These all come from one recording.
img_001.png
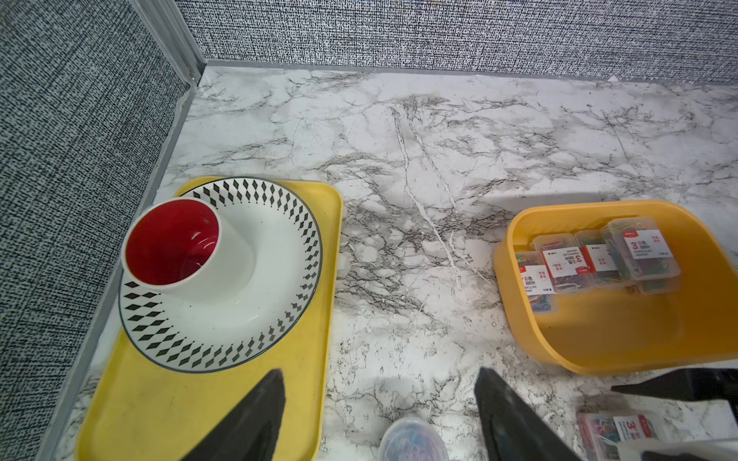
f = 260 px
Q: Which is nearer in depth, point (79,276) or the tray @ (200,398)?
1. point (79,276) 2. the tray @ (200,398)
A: 2
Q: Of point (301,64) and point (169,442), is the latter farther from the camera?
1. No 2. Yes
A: 1
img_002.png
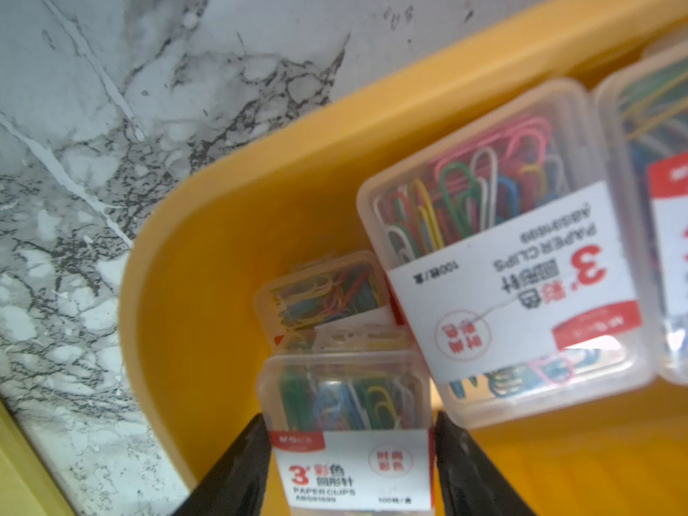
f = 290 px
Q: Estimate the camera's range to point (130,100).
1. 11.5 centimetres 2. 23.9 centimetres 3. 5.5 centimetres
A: 1
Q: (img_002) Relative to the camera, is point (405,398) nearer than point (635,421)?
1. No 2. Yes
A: 2
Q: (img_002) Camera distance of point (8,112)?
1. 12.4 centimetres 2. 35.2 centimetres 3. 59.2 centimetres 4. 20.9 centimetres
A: 1
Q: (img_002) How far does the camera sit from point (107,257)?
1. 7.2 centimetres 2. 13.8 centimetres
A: 2
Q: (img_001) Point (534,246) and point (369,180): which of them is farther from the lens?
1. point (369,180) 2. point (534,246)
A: 1
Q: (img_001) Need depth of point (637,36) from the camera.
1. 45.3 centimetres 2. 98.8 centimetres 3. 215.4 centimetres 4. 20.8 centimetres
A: 1
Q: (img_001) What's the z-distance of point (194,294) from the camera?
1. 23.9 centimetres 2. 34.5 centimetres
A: 1
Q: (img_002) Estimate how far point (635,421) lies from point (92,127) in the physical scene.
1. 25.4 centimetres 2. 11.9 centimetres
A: 1
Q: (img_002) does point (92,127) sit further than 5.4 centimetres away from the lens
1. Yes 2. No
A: 1
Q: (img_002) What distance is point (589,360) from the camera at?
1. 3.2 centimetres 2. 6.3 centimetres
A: 2
